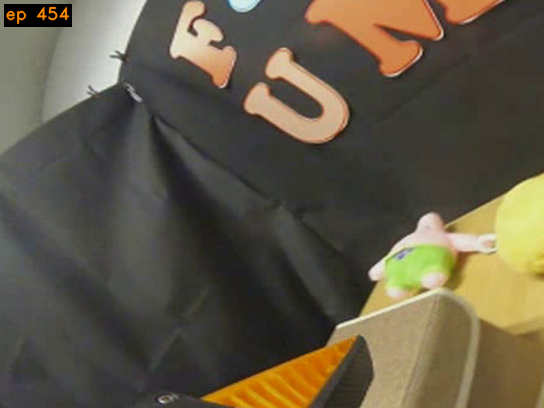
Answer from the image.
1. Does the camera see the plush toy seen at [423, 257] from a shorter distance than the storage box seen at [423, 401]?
No
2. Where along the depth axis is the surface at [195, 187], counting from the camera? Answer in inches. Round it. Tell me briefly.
Close to 51 inches.
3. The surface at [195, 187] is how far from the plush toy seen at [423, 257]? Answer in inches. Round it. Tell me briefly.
My estimate is 35 inches.
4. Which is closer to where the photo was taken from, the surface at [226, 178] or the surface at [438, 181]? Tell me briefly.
The surface at [438, 181], I think.
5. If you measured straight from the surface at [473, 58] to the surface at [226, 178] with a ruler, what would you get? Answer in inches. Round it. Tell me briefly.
Close to 35 inches.
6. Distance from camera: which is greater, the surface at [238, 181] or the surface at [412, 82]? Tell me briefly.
The farther one is the surface at [238, 181].
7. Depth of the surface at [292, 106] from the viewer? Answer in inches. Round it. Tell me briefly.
Somewhere near 41 inches.
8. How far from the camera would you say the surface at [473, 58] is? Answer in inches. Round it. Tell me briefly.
26 inches, roughly.
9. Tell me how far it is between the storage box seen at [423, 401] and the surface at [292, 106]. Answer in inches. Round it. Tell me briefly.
roughly 37 inches
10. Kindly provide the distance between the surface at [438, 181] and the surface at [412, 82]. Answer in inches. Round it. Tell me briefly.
Just about 12 inches.
